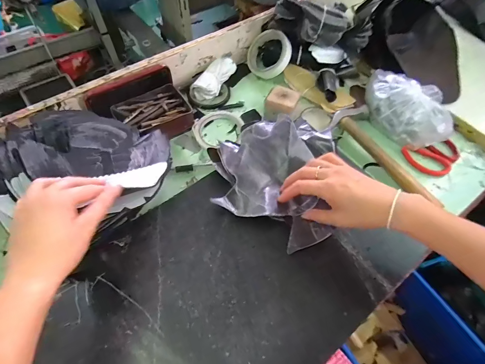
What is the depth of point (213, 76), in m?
0.560
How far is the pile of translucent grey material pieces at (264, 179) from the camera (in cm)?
43.7
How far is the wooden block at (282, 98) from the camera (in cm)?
51.1
